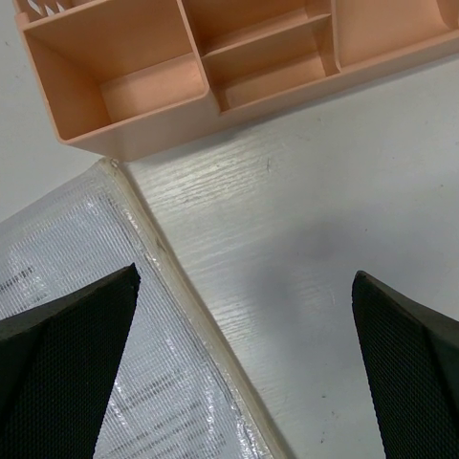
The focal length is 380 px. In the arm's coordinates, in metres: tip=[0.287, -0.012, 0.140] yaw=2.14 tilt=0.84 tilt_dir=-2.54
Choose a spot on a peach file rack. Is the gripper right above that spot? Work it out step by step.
Peach file rack: at (141, 76)
Spot straight below the gripper: (257, 248)
Error right in the image ≈ -0.087 m
Error up in the image ≈ 0.126 m
Image right, in the arm's axes = (cos(yaw), sin(yaw)) = (cos(2.14), sin(2.14)) = (-0.539, 0.842)
Image up, in the arm's axes = (-sin(yaw), cos(yaw)) = (-0.842, -0.539)
Move = error right × image right + error up × image up = -0.087 × (-0.539, 0.842) + 0.126 × (-0.842, -0.539) = (-0.059, -0.141) m
Goal = tip + move = (0.287, -0.012) + (-0.059, -0.141) = (0.228, -0.153) m
Length of the move = √((-0.059)² + (-0.141)²) = 0.153 m
Lined up (within 0.02 m)? 0.153 ≥ 0.02, so no
